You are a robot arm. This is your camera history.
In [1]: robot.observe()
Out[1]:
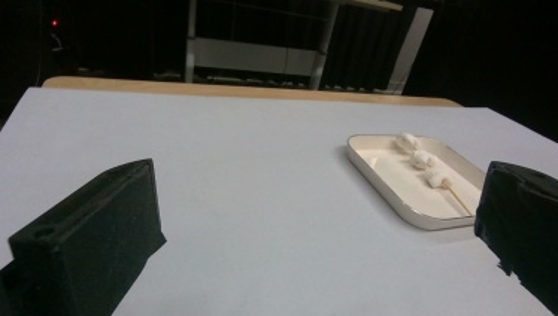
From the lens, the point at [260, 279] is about 0.21 meters away.
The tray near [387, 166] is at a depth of 0.37 meters.
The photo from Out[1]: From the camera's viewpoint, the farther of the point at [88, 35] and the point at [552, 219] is the point at [88, 35].
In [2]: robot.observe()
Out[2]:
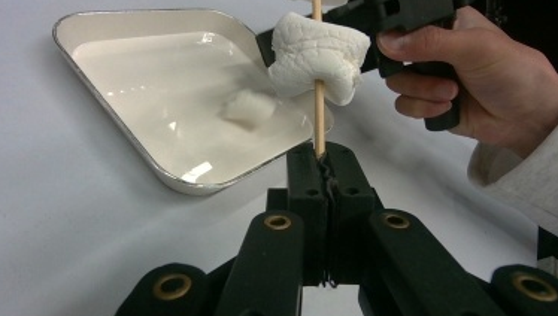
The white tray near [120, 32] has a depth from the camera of 0.23 meters.
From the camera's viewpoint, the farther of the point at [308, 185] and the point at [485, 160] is the point at [485, 160].
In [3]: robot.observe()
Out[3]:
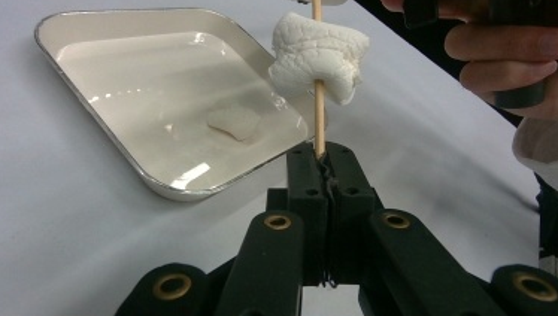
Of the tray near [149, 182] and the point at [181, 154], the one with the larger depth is the point at [181, 154].
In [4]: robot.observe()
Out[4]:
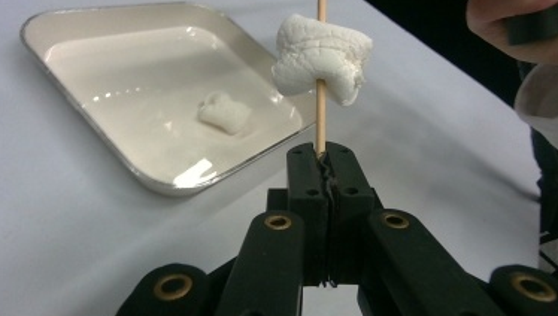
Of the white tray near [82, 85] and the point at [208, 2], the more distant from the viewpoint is the point at [208, 2].
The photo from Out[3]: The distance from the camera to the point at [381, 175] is 0.26 meters.
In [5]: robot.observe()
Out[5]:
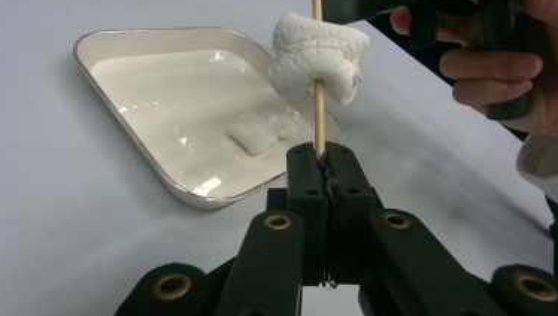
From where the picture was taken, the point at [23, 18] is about 0.22 meters away.
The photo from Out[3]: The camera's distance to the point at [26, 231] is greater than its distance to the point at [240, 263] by 0.07 meters.
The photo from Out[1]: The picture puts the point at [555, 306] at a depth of 0.06 meters.
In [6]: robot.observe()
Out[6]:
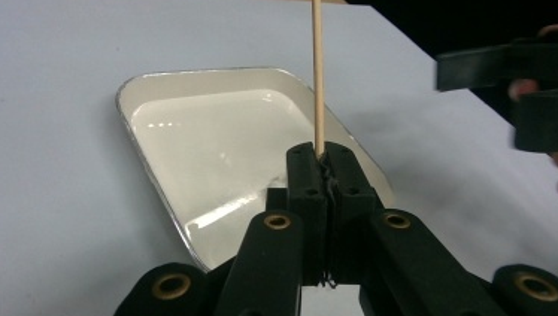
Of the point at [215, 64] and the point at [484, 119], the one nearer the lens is the point at [215, 64].
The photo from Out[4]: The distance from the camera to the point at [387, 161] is 0.26 meters.
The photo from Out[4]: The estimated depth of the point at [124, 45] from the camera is 0.23 meters.
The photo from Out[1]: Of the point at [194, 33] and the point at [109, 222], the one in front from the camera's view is the point at [109, 222].
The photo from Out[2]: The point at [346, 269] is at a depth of 0.08 meters.
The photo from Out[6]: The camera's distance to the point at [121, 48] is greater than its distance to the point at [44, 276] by 0.11 meters.
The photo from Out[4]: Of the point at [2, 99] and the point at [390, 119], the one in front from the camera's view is the point at [2, 99].
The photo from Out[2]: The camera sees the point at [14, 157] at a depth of 0.15 meters.
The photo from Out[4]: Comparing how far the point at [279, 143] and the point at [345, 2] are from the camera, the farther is the point at [345, 2].
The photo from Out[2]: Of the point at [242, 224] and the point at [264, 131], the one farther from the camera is the point at [264, 131].
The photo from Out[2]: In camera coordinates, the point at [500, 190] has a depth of 0.24 meters.
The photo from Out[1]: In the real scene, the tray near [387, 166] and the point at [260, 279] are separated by 0.22 meters, point to point.
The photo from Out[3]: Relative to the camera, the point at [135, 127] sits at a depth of 0.19 meters.
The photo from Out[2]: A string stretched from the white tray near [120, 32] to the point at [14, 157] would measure 0.12 meters.
